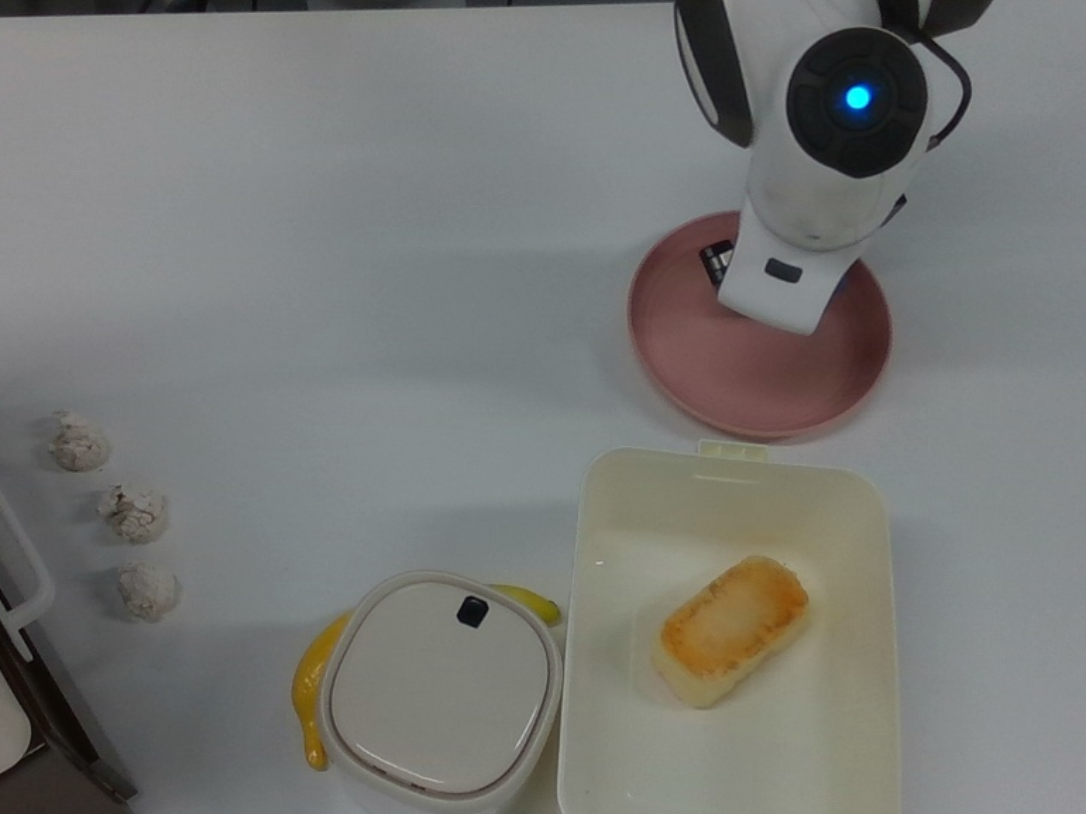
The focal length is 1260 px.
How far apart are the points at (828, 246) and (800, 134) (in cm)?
13.0
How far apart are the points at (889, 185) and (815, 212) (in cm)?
4.2
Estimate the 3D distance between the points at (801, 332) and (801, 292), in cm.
2.5
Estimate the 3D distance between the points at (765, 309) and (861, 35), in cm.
19.1
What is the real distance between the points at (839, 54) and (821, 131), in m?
0.04
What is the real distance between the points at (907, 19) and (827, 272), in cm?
15.0
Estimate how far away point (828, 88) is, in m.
0.62
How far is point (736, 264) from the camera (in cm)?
77.2
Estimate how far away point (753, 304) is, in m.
0.77
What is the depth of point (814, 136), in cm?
62.6
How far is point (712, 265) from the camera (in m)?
0.88
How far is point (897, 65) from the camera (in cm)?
61.9
